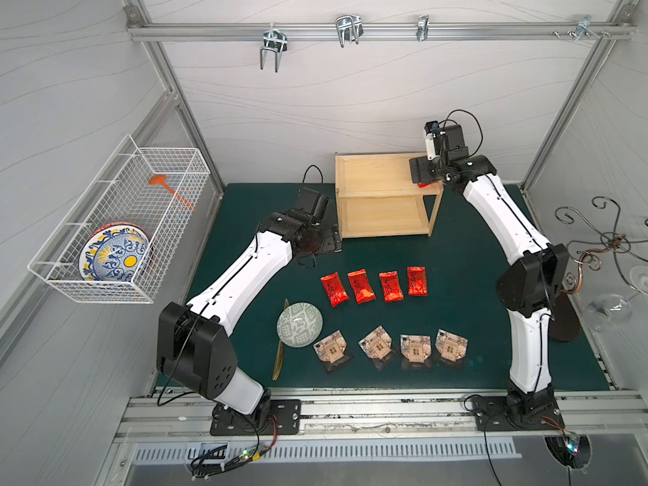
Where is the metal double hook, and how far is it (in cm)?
(274, 39), 79.9 cm
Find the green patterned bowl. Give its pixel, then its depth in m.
(299, 325), 0.883 m
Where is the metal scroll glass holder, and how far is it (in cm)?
(604, 216), 72.9 cm
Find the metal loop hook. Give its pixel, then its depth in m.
(350, 24), 0.779 m
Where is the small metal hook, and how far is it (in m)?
(422, 32), 0.796 m
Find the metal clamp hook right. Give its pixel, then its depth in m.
(584, 28), 0.780 m
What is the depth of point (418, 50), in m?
0.885
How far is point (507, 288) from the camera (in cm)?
58.2
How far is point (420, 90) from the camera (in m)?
0.984
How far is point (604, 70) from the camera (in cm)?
89.8
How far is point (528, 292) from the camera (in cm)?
55.6
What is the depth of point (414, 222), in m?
1.106
